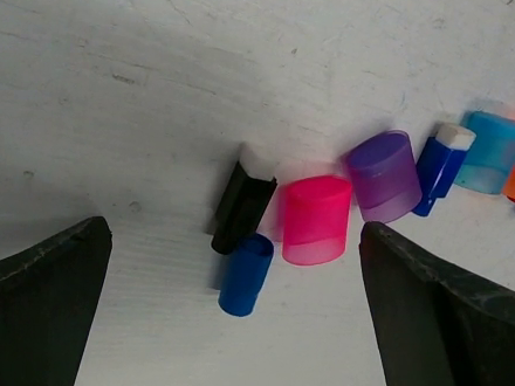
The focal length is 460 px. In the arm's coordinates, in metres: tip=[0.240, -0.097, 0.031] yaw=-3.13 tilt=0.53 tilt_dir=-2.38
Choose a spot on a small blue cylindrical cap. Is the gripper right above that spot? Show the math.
Small blue cylindrical cap: pixel (244, 273)
Going straight down, the gripper lands at: (219, 209)
Gap right in the image ≈ 0.007 m
Gap up in the image ≈ -0.027 m
Image right, in the arm's axes = (cos(yaw), sin(yaw)) = (cos(-3.13), sin(-3.13)) = (-1.000, -0.012)
Image up, in the arm's axes = (-sin(yaw), cos(yaw)) = (0.012, -1.000)
Move = gap right × image right + gap up × image up = 0.007 × (-1.000, -0.012) + (-0.027) × (0.012, -1.000) = (-0.007, 0.027) m
New position = tip + move = (0.240, -0.097) + (-0.007, 0.027) = (0.233, -0.070) m
Distance to move = √((-0.007)² + 0.027²) = 0.028 m
Lined up (within 0.02 m)? 0.028 ≥ 0.02, so no
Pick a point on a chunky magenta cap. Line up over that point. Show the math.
Chunky magenta cap: pixel (315, 220)
Going straight down, the gripper lands at: (219, 209)
Gap right in the image ≈ 0.035 m
Gap up in the image ≈ -0.009 m
Image right, in the arm's axes = (cos(yaw), sin(yaw)) = (cos(-3.13), sin(-3.13)) = (-1.000, -0.012)
Image up, in the arm's axes = (-sin(yaw), cos(yaw)) = (0.012, -1.000)
Move = gap right × image right + gap up × image up = 0.035 × (-1.000, -0.012) + (-0.009) × (0.012, -1.000) = (-0.035, 0.009) m
New position = tip + move = (0.240, -0.097) + (-0.035, 0.009) = (0.205, -0.088) m
Distance to move = √((-0.035)² + 0.009²) = 0.036 m
Lined up before the move (within 0.02 m)? 0.036 ≥ 0.02, so no
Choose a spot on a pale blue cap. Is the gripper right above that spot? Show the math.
Pale blue cap: pixel (492, 152)
Going straight down, the gripper lands at: (219, 209)
Gap right in the image ≈ 0.116 m
Gap up in the image ≈ 0.003 m
Image right, in the arm's axes = (cos(yaw), sin(yaw)) = (cos(-3.13), sin(-3.13)) = (-1.000, -0.012)
Image up, in the arm's axes = (-sin(yaw), cos(yaw)) = (0.012, -1.000)
Move = gap right × image right + gap up × image up = 0.116 × (-1.000, -0.012) + 0.003 × (0.012, -1.000) = (-0.116, -0.004) m
New position = tip + move = (0.240, -0.097) + (-0.116, -0.004) = (0.124, -0.101) m
Distance to move = √((-0.116)² + (-0.004)²) = 0.116 m
Lined up (within 0.02 m)? 0.116 ≥ 0.02, so no
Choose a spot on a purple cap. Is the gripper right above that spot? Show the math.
Purple cap: pixel (386, 176)
Going straight down, the gripper lands at: (219, 209)
Gap right in the image ≈ 0.062 m
Gap up in the image ≈ 0.004 m
Image right, in the arm's axes = (cos(yaw), sin(yaw)) = (cos(-3.13), sin(-3.13)) = (-1.000, -0.012)
Image up, in the arm's axes = (-sin(yaw), cos(yaw)) = (0.012, -1.000)
Move = gap right × image right + gap up × image up = 0.062 × (-1.000, -0.012) + 0.004 × (0.012, -1.000) = (-0.062, -0.005) m
New position = tip + move = (0.240, -0.097) + (-0.062, -0.005) = (0.178, -0.102) m
Distance to move = √((-0.062)² + (-0.005)²) = 0.062 m
Lined up (within 0.02 m)? 0.062 ≥ 0.02, so no
